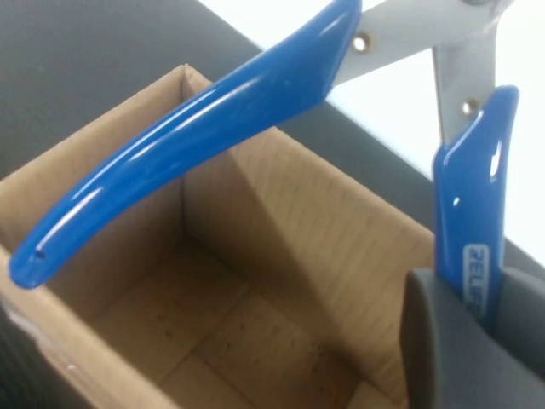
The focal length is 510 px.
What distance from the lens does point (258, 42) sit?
491mm

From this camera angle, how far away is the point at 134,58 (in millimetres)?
454

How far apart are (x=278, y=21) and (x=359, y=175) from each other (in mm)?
170

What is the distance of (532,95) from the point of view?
351mm

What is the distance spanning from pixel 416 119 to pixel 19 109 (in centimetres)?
31.1

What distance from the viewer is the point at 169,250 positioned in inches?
13.43

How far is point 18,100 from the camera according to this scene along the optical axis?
400mm

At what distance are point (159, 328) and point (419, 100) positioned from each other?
0.269 meters

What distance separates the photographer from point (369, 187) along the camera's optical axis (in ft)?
1.331

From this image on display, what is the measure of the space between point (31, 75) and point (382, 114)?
0.288 meters

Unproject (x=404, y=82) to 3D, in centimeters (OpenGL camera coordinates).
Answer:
(10.9, 10.8, -42.1)

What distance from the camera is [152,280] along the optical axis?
0.326m

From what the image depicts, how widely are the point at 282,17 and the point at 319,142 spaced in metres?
0.129

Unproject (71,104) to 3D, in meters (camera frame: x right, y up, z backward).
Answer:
(-0.157, 0.087, -0.408)

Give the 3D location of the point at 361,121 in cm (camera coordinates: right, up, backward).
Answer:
(7.8, 8.1, -44.4)

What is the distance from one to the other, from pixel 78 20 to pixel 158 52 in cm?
7.9

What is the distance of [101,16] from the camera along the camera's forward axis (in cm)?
48.0

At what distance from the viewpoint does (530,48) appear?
0.333m
